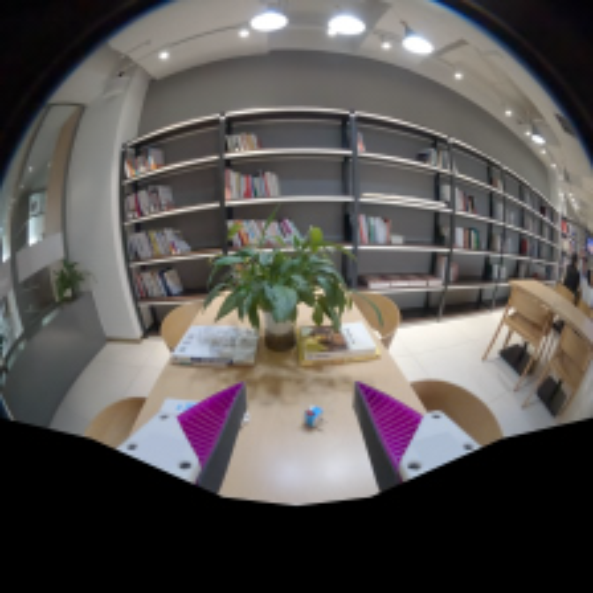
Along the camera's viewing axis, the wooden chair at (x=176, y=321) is 38.6 in out.
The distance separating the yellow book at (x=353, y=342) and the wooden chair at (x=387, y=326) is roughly 16.9 in.
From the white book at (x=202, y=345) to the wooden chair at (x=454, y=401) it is 30.1 in.
